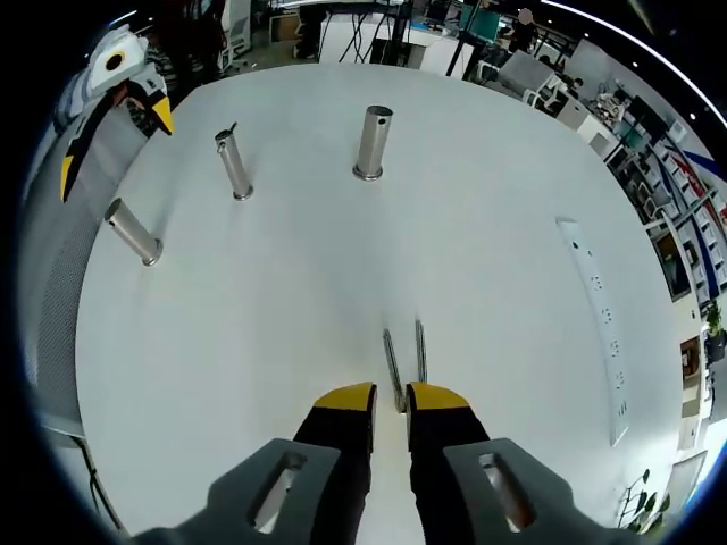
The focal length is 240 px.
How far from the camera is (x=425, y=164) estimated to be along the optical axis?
220mm

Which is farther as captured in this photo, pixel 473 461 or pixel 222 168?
pixel 222 168

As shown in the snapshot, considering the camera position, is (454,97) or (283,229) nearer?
(283,229)

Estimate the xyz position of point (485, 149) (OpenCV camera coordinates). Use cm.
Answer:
(13.9, -16.8, 26.1)

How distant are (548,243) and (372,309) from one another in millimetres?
200

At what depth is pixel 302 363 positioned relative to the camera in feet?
0.422

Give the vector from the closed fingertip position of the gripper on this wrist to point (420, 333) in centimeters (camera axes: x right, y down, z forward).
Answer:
(2.2, -2.6, 2.2)

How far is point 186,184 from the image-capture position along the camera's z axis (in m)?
0.168

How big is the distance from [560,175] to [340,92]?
14.73 inches

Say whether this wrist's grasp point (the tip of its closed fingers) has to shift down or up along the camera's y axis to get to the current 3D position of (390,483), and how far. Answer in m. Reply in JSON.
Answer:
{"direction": "down", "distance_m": 0.062}

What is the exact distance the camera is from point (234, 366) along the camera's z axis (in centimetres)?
11.9

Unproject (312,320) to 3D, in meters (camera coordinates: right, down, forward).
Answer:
(-0.040, 0.026, 0.140)

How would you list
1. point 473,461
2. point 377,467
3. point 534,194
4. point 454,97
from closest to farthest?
point 473,461 → point 377,467 → point 534,194 → point 454,97

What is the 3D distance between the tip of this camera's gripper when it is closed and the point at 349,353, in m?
0.029

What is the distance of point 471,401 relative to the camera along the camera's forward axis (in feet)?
0.438

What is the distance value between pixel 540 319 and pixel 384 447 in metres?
0.156

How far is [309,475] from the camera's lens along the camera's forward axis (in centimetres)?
4.5

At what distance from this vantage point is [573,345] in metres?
0.163

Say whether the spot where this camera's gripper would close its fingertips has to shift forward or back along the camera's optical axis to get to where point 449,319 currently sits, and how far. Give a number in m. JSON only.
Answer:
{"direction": "forward", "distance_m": 0.029}

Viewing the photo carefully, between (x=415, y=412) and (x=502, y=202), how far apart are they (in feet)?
0.721

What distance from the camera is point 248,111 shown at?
0.230 meters

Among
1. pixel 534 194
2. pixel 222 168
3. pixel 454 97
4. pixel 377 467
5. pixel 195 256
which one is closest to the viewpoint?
pixel 377 467

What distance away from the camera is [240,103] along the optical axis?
0.788ft

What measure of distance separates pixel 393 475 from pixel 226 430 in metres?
0.104

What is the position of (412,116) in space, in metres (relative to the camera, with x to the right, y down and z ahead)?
(0.044, -0.213, 0.264)

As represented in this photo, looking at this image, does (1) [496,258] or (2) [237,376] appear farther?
(1) [496,258]
